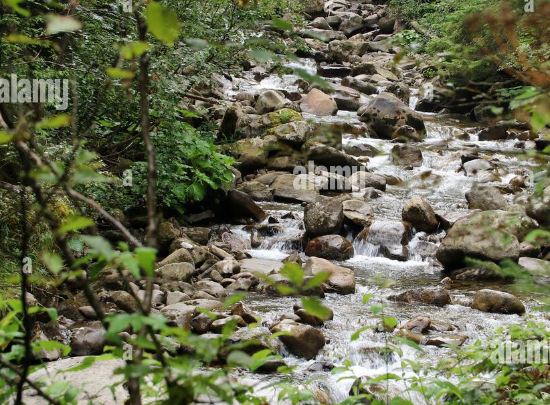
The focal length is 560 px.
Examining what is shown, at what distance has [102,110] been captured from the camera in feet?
31.1

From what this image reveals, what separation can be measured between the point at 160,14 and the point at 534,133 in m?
1.38

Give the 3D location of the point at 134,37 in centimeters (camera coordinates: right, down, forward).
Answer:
(-210, -247, 874)

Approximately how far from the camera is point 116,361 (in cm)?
523

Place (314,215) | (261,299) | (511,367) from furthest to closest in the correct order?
(314,215) > (261,299) > (511,367)

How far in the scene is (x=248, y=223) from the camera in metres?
11.3

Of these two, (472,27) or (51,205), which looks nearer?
(472,27)

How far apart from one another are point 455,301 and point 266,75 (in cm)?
1479

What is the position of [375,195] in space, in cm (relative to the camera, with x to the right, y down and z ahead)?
(226, -16, 1244)

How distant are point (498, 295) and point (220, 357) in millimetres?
4119

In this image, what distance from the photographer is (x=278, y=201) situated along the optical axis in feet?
41.2

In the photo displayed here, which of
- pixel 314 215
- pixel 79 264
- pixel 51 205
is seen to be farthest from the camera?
pixel 314 215

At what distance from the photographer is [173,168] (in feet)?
34.4

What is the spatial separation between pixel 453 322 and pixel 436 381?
5.04 metres

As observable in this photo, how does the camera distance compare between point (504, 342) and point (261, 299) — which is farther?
point (261, 299)

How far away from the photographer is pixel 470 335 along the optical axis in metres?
6.80

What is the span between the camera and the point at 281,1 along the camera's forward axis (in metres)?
13.1

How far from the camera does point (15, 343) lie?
8.92 feet

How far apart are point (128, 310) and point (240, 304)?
1.35 meters

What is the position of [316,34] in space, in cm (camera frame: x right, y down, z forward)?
(14, -57, 190)

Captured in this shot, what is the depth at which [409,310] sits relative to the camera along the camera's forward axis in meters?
7.63

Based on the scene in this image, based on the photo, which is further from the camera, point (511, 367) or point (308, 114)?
point (308, 114)

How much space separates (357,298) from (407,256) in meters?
2.32
